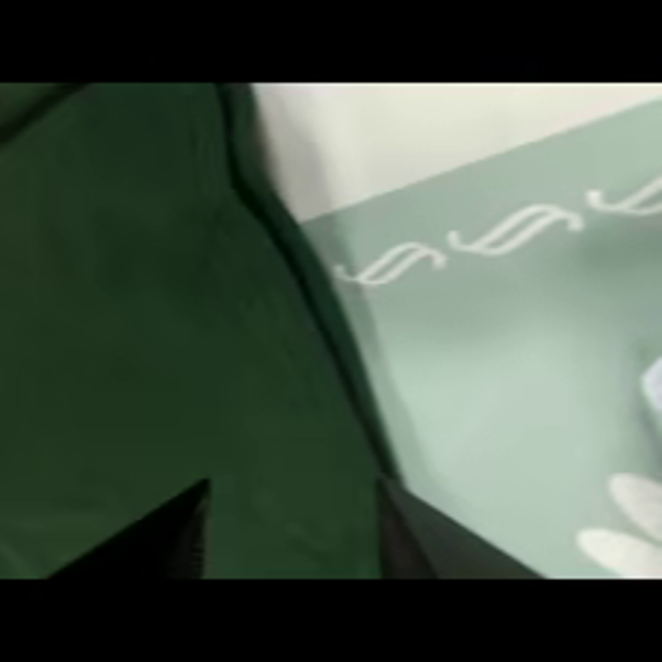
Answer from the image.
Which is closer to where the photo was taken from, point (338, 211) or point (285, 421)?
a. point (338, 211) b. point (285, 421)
a.
